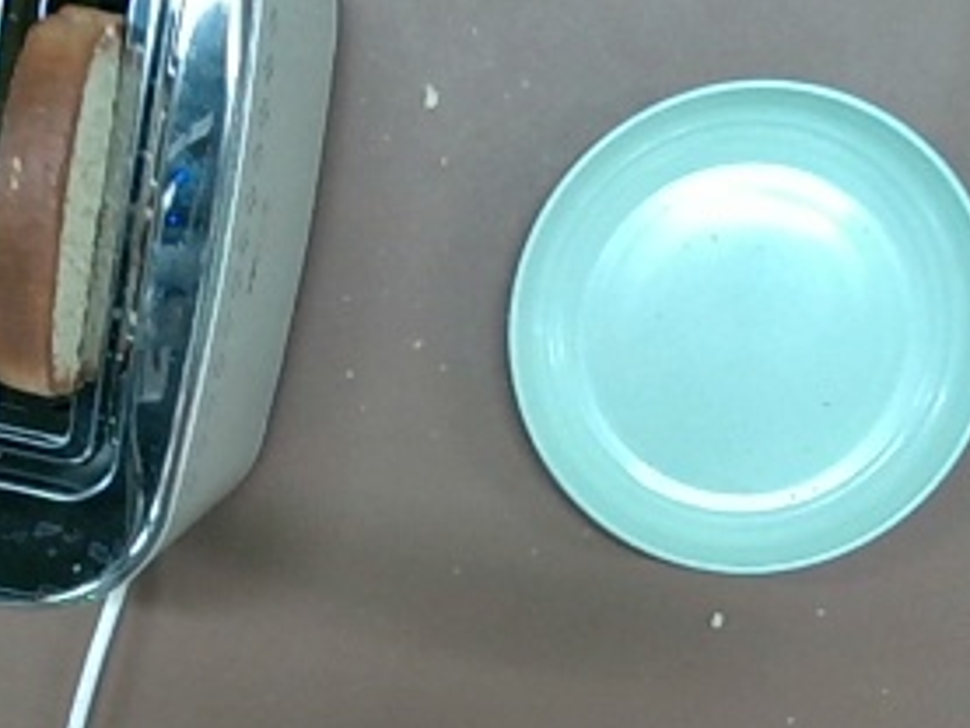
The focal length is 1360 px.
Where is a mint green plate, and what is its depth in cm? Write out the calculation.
Location: (751, 320)
Opposite edges: (756, 82), (756, 572)
Size in pixels = 572 − 82 = 490 px
Physical size ≈ 19.9 cm
Depth = focal length × physical size / size in pixels = 1360 × 19.9 / 490 = 55.2 cm
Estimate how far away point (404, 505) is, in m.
0.59
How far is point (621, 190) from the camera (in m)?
0.55
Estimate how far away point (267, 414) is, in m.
0.58
